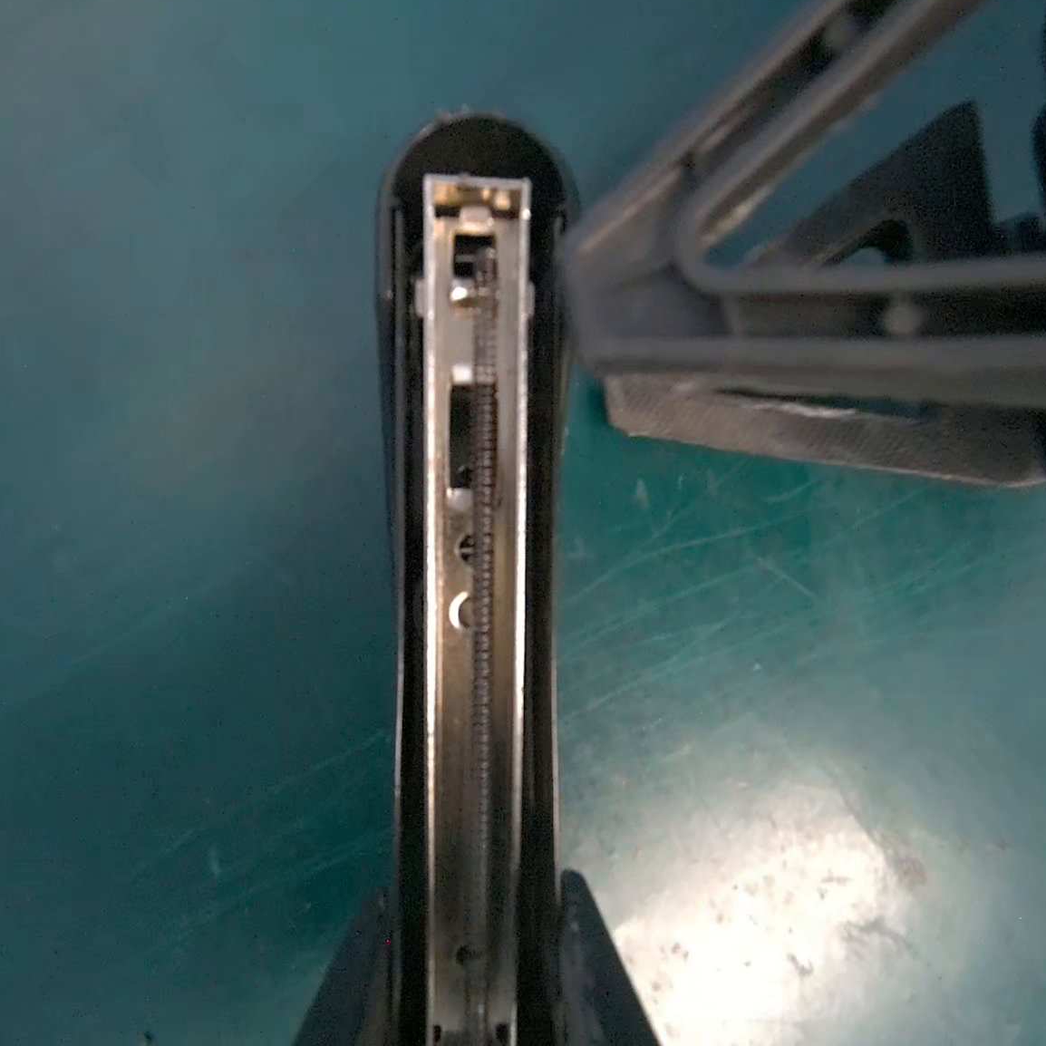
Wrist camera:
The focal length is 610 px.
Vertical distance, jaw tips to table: 31mm.
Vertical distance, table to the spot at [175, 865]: 0mm.
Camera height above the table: 130mm.
